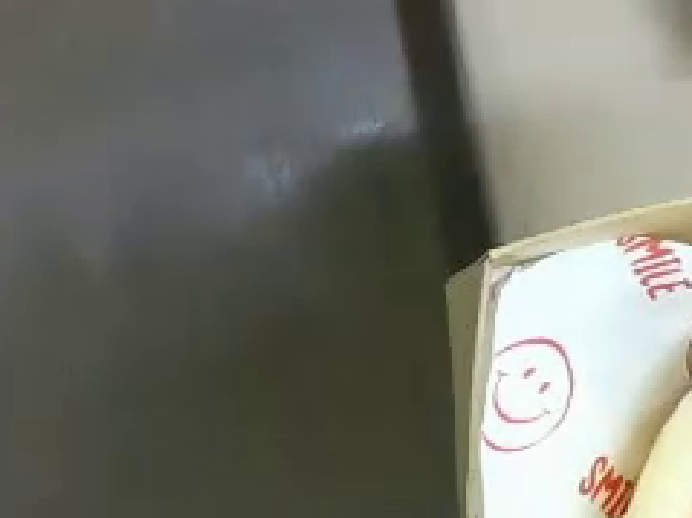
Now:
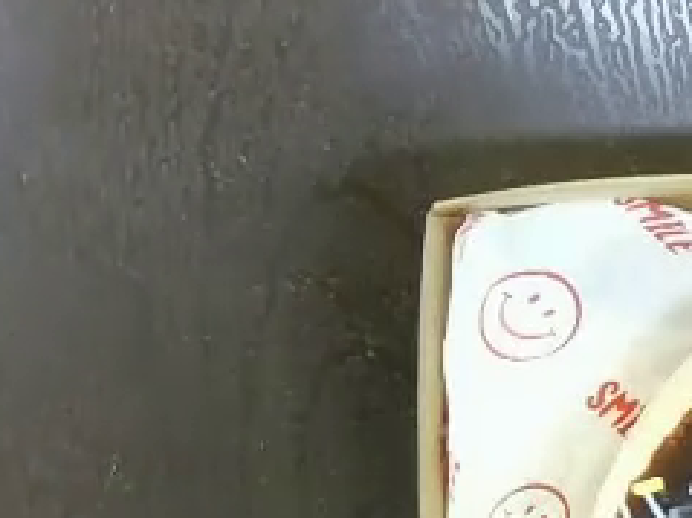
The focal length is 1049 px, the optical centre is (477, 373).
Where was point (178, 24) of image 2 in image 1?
[18, 337]
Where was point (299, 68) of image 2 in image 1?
[76, 349]
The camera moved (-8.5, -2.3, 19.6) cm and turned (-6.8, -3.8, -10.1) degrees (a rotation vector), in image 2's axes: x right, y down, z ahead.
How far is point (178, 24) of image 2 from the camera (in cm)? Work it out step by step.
In image 1: (18, 337)
Lens distortion: too large to triangulate
Estimated depth: about 17.2 cm
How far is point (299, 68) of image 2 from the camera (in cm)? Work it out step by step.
In image 1: (76, 349)
Lens distortion: too large to triangulate
Estimated depth: about 17.6 cm
